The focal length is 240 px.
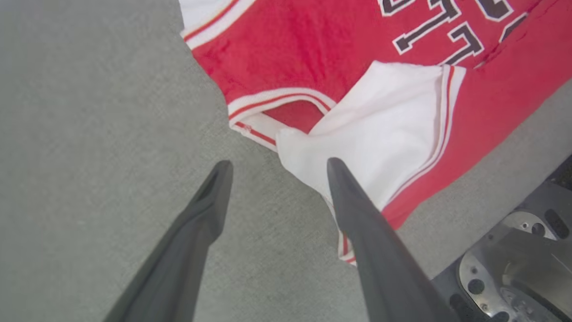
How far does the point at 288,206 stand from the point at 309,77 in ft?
0.36

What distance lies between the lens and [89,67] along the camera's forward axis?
0.720 ft

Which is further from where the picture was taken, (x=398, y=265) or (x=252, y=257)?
(x=252, y=257)

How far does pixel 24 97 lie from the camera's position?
0.752ft

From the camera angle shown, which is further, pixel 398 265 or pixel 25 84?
pixel 25 84

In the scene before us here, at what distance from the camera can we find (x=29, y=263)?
22.7 centimetres

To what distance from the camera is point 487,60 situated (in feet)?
0.60

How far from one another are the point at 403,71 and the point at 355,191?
0.13 metres

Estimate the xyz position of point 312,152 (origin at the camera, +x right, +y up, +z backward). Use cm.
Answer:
(1.9, 0.6, -17.3)

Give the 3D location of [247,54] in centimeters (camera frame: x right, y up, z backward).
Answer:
(-3.2, 8.8, -19.4)

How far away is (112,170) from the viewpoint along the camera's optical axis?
0.705ft

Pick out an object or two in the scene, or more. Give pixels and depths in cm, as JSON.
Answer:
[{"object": "collar", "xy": [274, 107], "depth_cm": 19.7}]

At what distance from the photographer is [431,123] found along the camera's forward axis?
17.5 centimetres

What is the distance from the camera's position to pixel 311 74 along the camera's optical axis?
7.56 inches

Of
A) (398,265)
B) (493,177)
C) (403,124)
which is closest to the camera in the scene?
(398,265)

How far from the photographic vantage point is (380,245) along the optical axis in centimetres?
6.7

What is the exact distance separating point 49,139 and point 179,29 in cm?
16.2

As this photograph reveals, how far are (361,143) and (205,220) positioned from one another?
12.8 cm
